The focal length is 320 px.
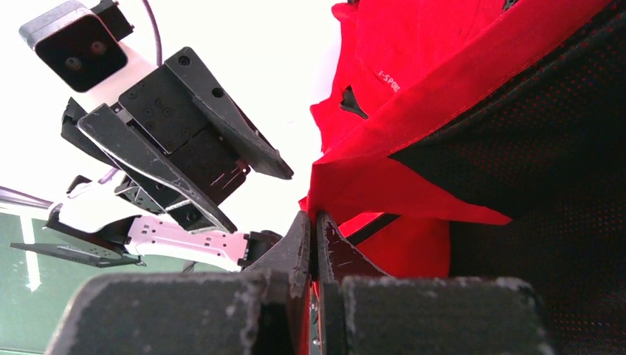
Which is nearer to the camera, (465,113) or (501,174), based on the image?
(465,113)

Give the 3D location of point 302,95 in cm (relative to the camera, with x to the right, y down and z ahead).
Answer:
(-3.2, -19.4, 75.2)

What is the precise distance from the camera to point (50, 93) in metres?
0.692

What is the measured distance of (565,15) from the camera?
110 mm

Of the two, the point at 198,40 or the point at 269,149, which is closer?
the point at 269,149

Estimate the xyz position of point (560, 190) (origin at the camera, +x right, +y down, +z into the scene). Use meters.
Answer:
(0.123, 0.006, 0.158)

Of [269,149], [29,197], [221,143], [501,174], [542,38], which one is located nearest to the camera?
[542,38]

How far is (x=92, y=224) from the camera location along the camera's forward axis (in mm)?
461

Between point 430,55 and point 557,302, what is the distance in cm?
23.9

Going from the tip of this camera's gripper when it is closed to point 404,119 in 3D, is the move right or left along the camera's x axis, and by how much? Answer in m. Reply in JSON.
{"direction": "right", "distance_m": 0.041}

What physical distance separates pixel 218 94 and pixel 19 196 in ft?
3.294

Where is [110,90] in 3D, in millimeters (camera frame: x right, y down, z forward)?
(-144, -61, 221)

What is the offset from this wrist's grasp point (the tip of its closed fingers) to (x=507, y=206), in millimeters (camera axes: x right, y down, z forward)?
(108, -2, 26)

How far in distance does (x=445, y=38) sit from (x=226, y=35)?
0.520 meters

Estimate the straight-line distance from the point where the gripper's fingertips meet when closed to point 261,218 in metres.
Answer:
0.830

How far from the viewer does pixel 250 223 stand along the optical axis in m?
0.970

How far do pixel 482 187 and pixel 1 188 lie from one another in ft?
3.749

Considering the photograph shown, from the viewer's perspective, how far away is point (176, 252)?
533 mm

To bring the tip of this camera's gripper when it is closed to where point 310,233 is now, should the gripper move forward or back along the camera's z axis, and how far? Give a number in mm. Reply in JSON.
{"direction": "back", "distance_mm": 33}

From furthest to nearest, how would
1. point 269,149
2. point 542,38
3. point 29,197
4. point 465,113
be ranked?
point 29,197 > point 269,149 > point 465,113 > point 542,38

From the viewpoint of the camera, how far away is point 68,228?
0.458 metres

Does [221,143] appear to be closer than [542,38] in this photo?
No

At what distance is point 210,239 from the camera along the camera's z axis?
1.806 ft

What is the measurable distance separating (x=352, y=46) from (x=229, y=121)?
16.32 inches

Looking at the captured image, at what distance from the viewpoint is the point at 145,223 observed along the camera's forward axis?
52.7 cm

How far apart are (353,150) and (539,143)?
8.4 centimetres

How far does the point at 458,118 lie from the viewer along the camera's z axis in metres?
0.137
